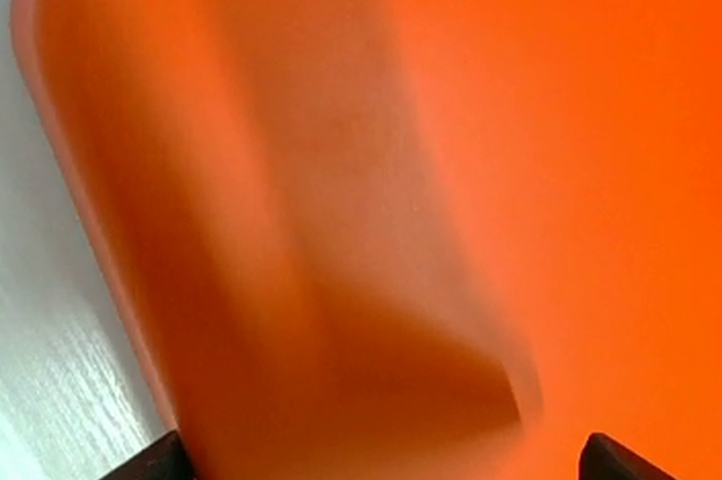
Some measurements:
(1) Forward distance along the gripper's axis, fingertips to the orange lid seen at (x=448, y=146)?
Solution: ~1.1 inches.
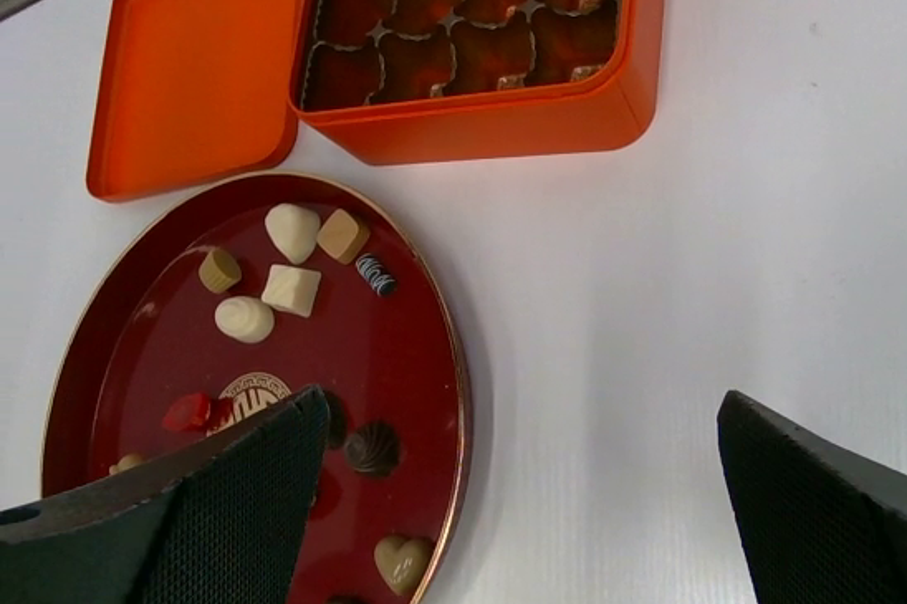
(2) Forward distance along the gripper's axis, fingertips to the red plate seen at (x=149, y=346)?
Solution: ~7.0 inches.
